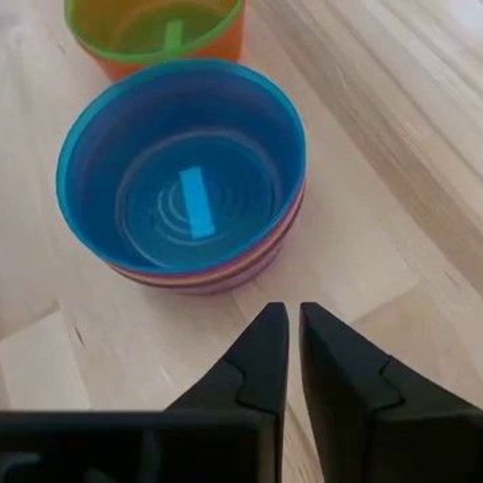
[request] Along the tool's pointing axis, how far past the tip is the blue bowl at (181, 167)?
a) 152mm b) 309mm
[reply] a) 152mm
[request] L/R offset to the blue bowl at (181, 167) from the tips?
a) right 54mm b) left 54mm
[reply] b) left 54mm
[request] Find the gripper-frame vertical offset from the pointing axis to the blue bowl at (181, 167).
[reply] Up 10mm
